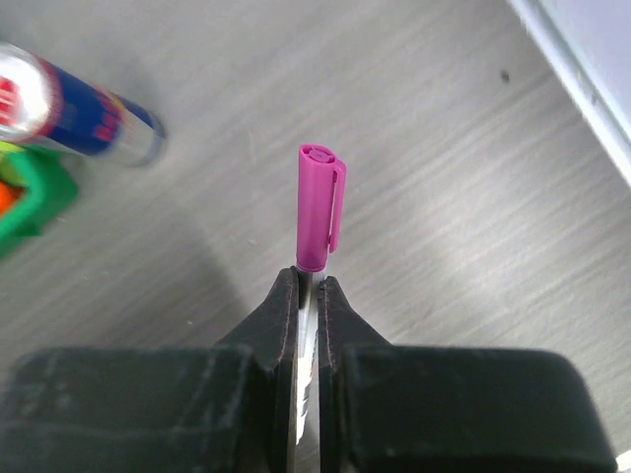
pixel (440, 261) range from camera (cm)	32.3
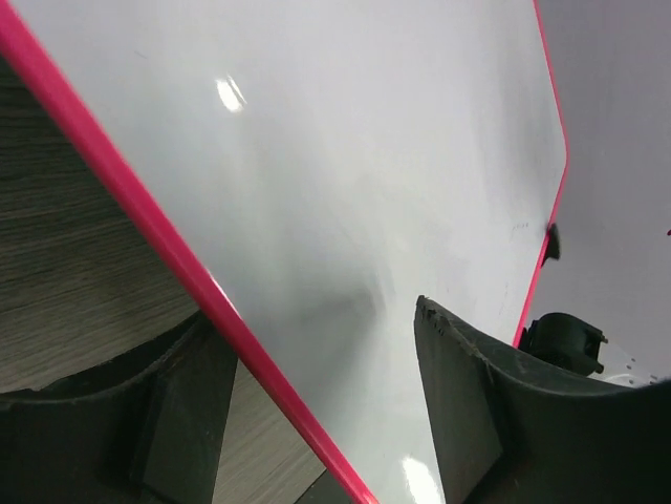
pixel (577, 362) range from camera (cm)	49.2
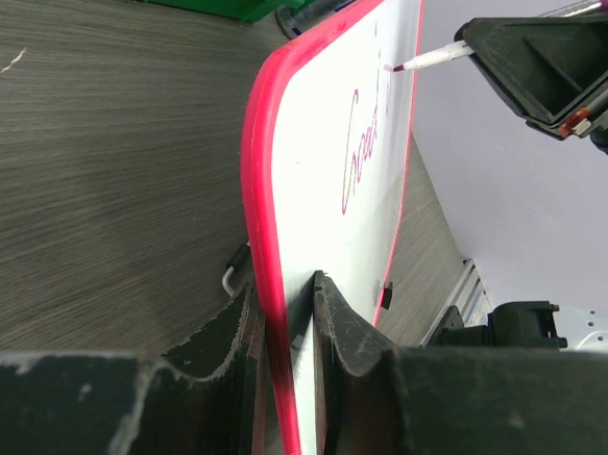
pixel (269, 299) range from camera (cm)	11.1
